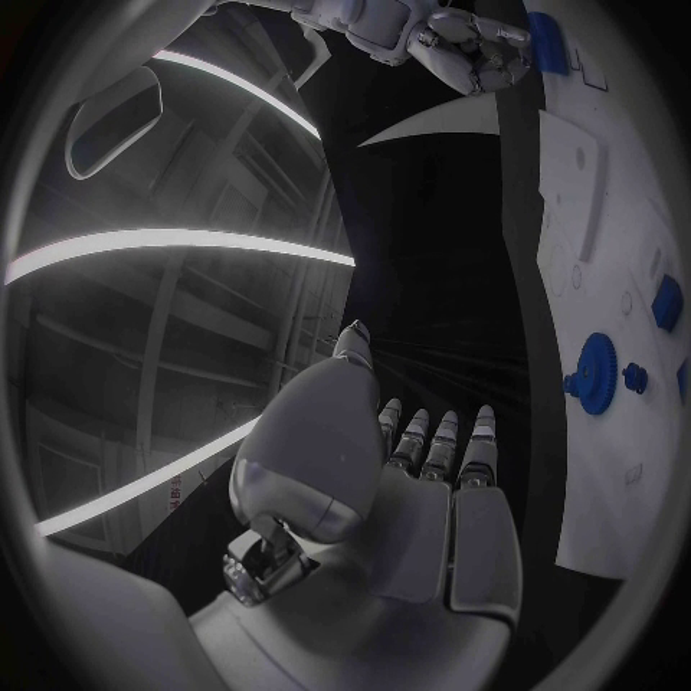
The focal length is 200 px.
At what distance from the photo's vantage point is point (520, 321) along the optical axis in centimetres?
82.1

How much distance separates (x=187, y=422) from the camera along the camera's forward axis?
1.770 m

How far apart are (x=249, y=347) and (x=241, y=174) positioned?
5.159ft

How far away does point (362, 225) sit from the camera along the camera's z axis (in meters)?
1.403

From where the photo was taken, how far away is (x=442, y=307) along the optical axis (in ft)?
3.774

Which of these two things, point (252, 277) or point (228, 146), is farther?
point (252, 277)

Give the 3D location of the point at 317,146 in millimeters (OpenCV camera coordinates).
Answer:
(-400, -2060, 2006)

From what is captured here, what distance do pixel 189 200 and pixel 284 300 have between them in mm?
1423

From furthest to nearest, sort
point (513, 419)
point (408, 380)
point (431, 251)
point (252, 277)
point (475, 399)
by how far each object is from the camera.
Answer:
point (252, 277), point (431, 251), point (408, 380), point (475, 399), point (513, 419)

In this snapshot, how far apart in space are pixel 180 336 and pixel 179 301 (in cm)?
32.6

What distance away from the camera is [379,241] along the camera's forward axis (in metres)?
1.440

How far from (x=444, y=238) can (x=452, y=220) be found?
125 mm

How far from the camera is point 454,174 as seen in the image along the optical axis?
87.6cm

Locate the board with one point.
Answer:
[611,259]

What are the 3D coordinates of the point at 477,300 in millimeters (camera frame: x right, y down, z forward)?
(781, -228, 1035)

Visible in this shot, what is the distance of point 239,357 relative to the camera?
2.145 meters

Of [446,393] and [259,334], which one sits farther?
[259,334]

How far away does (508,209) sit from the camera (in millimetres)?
377
